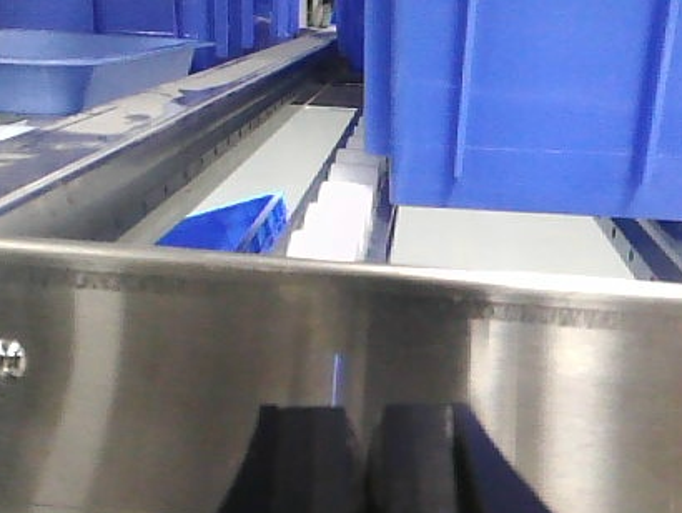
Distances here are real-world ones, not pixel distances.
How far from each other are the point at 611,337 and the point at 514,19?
5.43 inches

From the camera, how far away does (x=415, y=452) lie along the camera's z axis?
9.7 cm

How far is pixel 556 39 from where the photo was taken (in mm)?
280

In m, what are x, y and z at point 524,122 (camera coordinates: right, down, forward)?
(0.067, -0.049, 0.296)

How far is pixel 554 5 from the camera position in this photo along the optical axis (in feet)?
0.906

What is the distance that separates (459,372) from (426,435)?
89 millimetres

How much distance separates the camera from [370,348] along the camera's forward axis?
192mm

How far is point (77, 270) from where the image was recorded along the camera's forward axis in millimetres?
189

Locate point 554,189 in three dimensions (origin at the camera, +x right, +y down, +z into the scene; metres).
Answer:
(0.080, -0.025, 0.306)

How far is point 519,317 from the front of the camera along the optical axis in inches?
7.29

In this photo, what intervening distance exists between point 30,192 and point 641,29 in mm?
204

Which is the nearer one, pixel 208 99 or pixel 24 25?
pixel 208 99

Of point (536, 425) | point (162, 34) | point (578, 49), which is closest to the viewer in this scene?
point (536, 425)

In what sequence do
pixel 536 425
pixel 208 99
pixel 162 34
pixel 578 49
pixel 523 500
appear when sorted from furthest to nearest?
pixel 162 34, pixel 208 99, pixel 578 49, pixel 536 425, pixel 523 500

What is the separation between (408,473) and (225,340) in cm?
10.4

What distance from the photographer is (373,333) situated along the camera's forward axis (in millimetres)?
191

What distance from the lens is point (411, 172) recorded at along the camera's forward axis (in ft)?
1.021

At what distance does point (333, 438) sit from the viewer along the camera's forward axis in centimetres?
9.8

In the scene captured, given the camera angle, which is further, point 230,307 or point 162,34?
point 162,34

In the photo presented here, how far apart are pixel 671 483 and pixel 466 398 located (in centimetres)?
5.2

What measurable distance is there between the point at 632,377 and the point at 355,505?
115mm

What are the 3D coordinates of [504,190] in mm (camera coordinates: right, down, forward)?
(62, -25, 308)

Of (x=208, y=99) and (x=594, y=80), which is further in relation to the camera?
(x=208, y=99)
